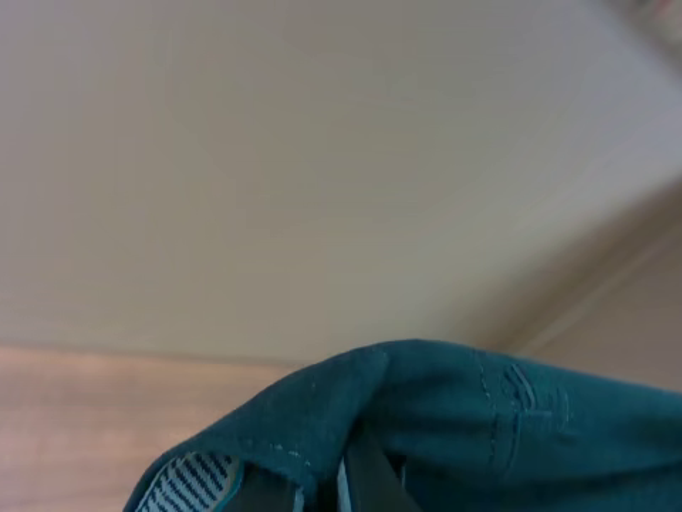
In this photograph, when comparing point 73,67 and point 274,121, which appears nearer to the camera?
point 73,67

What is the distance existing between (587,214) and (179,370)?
2.560ft

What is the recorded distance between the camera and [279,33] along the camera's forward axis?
0.487m

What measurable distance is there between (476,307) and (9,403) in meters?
0.799

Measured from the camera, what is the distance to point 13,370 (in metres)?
0.626

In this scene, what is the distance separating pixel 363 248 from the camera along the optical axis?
0.738 meters

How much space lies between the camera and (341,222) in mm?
690

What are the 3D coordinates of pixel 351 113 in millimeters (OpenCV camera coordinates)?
(13, -178, 576)

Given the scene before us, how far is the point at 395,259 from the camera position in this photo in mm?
778

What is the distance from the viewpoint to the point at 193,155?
0.550 m

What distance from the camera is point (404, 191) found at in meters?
0.689

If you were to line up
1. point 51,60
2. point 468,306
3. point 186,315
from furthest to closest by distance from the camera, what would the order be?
1. point 468,306
2. point 186,315
3. point 51,60

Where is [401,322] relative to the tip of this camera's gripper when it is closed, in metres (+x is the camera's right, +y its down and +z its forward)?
(0.120, 0.094, 0.801)

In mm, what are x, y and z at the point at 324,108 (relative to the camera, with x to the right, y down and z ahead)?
(-20, -179, 560)

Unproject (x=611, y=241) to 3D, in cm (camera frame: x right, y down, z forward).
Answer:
(54.7, -3.0, 94.2)

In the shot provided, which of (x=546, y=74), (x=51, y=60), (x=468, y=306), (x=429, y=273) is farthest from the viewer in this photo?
(x=468, y=306)

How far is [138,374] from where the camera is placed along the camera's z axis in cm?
71.5

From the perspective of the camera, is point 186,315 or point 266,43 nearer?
point 266,43

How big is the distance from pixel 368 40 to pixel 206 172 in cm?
24.8

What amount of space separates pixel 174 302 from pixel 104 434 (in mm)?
202

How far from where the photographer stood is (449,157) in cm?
67.4

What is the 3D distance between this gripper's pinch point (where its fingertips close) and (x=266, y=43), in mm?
479

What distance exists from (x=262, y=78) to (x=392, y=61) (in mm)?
157

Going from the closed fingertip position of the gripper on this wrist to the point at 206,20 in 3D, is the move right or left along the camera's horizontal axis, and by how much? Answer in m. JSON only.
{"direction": "left", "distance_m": 0.131}

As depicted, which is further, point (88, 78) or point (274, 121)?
point (274, 121)

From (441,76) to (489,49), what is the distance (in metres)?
0.067

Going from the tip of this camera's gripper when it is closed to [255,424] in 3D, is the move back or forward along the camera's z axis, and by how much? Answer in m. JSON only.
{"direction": "back", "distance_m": 0.023}
